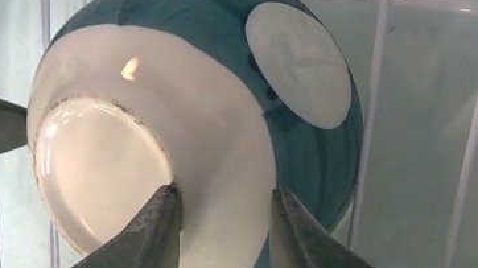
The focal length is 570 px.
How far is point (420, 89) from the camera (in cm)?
18.9
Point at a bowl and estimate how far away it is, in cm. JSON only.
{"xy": [193, 86], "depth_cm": 14.6}
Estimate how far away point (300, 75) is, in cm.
15.5
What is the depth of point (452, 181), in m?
0.187
